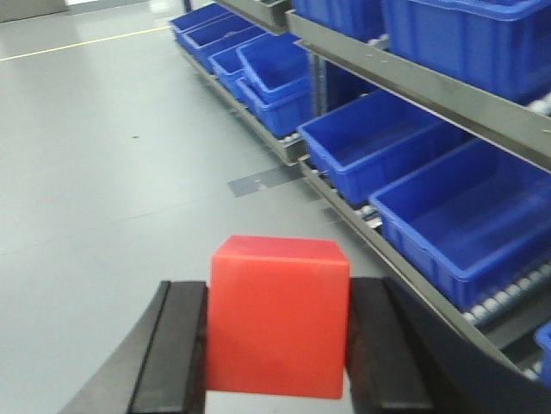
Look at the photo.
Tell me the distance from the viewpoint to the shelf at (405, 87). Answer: The shelf at (405, 87) lies at roughly 91 centimeters from the camera.
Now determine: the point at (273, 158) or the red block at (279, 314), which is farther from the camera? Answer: Given the point at (273, 158) and the red block at (279, 314), the farther one from the lens is the point at (273, 158).
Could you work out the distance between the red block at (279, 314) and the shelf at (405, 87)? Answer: The red block at (279, 314) and the shelf at (405, 87) sit about 89 centimeters from each other.
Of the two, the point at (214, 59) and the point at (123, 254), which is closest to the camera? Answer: Of the point at (214, 59) and the point at (123, 254), the camera is closer to the point at (123, 254).
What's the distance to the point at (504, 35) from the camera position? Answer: From the lens, the point at (504, 35) is about 65 centimeters away.
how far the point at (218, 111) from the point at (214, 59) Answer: Measured in 3D, the distance from the point at (218, 111) to the point at (214, 59) is 41 centimeters.
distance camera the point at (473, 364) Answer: From the lens, the point at (473, 364) is about 8 centimeters away.
